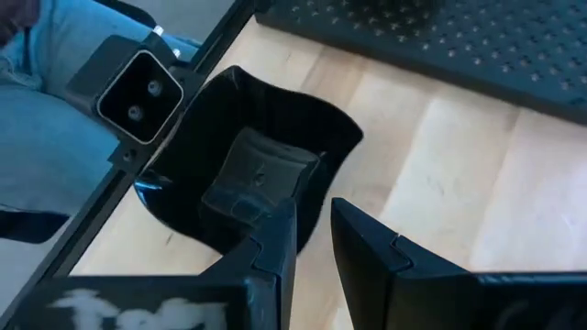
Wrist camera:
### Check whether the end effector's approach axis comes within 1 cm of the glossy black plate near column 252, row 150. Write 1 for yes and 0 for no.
0

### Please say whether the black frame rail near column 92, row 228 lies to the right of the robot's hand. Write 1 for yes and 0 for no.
0

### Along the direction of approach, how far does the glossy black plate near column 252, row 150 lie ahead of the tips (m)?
0.073 m

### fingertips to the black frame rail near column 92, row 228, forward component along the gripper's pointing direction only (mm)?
54 mm

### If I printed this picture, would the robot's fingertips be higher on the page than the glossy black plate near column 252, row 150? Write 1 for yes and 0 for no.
0

